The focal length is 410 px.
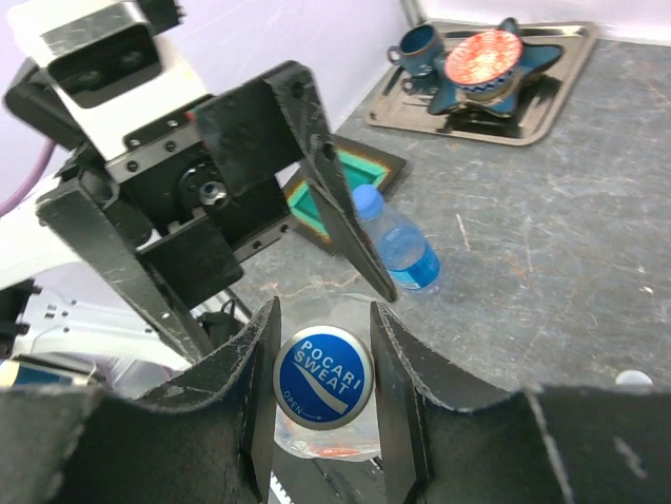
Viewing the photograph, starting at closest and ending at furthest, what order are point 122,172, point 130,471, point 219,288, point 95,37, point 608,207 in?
1. point 130,471
2. point 95,37
3. point 122,172
4. point 219,288
5. point 608,207

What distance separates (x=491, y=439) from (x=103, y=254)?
0.180 metres

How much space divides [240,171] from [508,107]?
1.833 ft

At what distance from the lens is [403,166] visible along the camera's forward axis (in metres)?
0.696

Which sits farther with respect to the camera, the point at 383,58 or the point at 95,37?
the point at 383,58

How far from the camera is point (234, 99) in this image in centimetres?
19.5

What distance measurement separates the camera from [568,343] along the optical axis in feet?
1.551

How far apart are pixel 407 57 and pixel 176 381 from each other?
2.667 feet

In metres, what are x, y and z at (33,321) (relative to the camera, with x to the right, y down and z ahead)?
(-0.323, 0.074, 0.434)

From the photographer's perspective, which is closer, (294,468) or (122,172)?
(122,172)

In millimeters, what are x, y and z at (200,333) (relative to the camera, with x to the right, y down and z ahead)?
(-65, 39, 196)

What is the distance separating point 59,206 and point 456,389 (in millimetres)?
172

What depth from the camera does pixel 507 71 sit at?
629 millimetres

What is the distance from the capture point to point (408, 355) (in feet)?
0.307

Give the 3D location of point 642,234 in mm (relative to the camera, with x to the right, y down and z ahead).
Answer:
(367, -21, 490)

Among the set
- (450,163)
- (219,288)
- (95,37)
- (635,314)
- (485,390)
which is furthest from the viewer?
(450,163)

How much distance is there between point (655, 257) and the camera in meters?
0.472

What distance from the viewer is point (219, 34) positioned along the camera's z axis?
0.693 m

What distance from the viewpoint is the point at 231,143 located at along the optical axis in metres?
0.205

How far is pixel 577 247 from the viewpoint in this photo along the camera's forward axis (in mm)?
518

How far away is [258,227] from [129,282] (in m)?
0.088

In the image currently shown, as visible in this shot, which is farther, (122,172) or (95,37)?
(122,172)

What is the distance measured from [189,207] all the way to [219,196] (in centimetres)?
1.8
